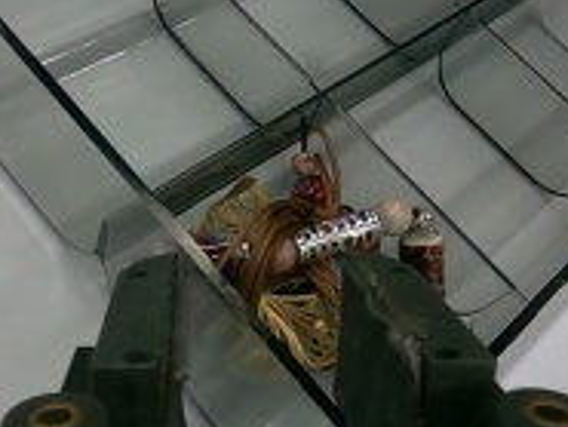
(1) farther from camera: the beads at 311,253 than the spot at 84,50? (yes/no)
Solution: no
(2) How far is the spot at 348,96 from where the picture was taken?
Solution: ~17.2 centimetres
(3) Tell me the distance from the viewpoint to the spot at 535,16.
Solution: ~23.7 centimetres
